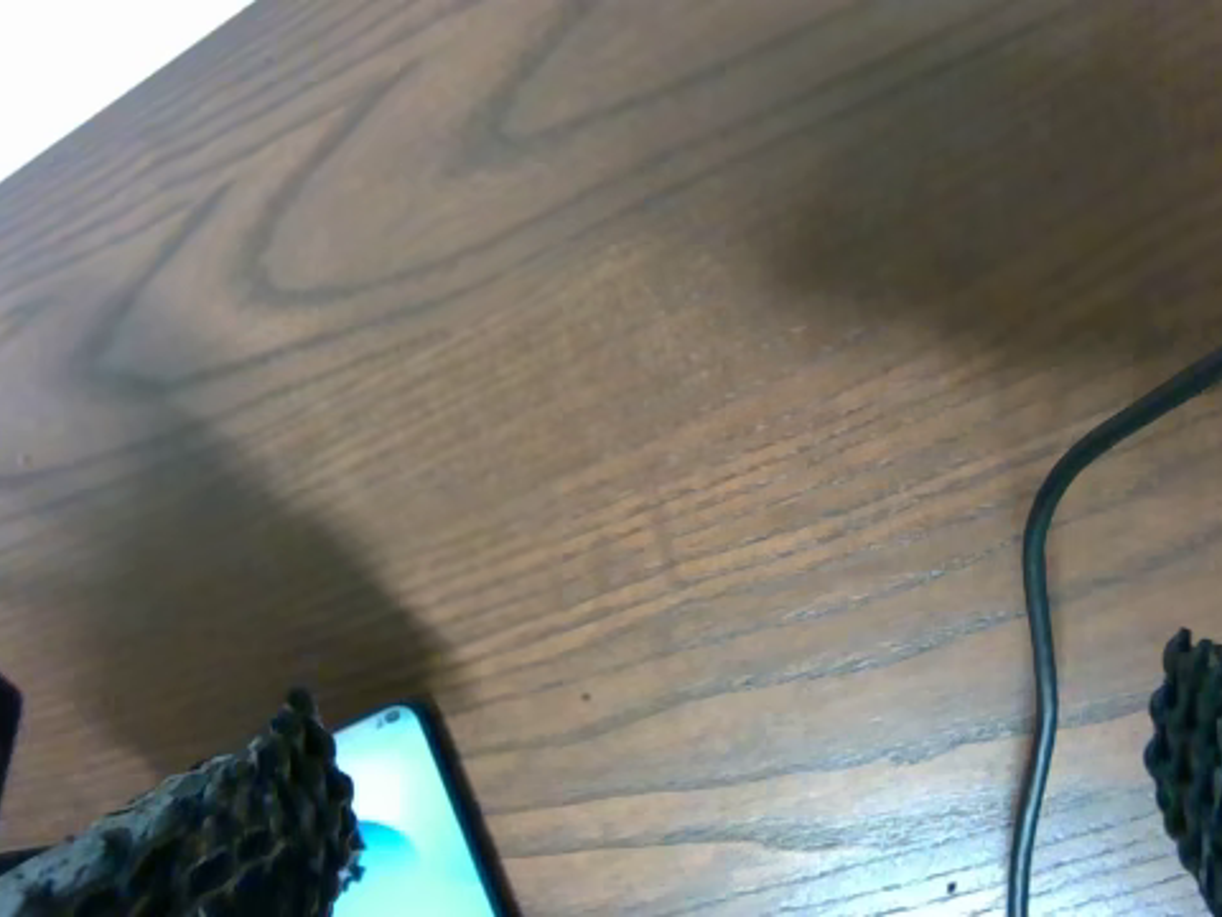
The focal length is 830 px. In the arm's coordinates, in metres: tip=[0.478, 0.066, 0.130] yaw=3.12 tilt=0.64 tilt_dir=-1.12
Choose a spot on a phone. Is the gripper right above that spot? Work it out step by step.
Phone: at (434, 874)
Where the gripper would land: (883, 650)
Gap right in the picture ≈ -0.136 m
Gap up in the picture ≈ -0.072 m
Picture right, in the arm's axes = (cos(yaw), sin(yaw)) = (cos(3.12), sin(3.12)) = (-1.000, 0.022)
Picture up, in the arm's axes = (-sin(yaw), cos(yaw)) = (-0.022, -1.000)
Move = gap right × picture right + gap up × picture up = -0.136 × (-1.000, 0.022) + (-0.072) × (-0.022, -1.000) = (0.138, 0.069) m
Target = tip + move = (0.478, 0.066) + (0.138, 0.069) = (0.616, 0.135) m
Distance to move = √(0.138² + 0.069²) = 0.154 m
Lined up (within 0.02 m)? 0.154 ≥ 0.02, so no
